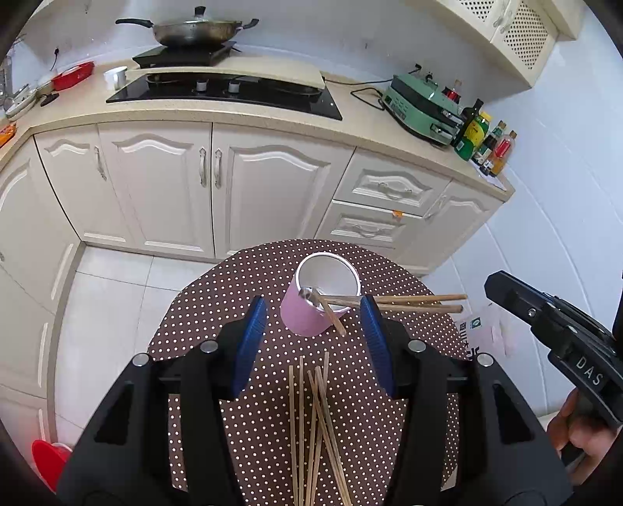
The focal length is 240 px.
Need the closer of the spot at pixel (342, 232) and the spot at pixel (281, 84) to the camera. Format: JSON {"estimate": "spot at pixel (281, 84)"}
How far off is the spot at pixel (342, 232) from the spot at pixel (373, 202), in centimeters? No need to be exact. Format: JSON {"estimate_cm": 19}
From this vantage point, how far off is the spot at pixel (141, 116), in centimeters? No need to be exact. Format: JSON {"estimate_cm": 46}
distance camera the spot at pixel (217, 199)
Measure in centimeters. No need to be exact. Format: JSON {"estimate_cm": 75}
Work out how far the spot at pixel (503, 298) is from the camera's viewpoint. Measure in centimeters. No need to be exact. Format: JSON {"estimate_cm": 11}
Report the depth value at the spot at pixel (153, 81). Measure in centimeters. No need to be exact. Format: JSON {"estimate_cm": 54}
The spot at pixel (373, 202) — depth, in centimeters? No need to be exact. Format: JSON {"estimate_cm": 83}
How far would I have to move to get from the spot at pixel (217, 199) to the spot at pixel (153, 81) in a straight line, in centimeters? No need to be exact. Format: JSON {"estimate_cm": 50}
